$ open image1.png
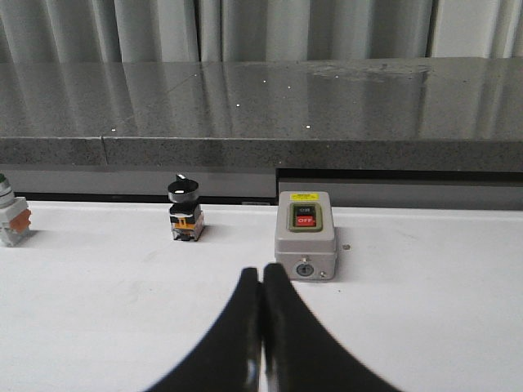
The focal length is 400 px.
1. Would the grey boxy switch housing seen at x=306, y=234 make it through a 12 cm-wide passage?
Yes
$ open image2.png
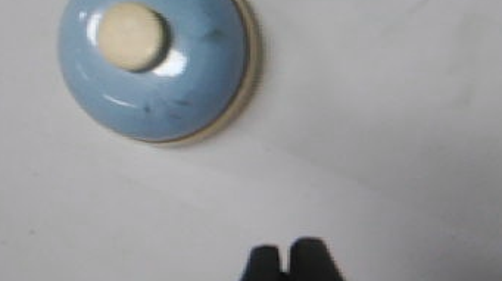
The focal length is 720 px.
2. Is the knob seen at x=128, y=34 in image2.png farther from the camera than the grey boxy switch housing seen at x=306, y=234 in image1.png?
No
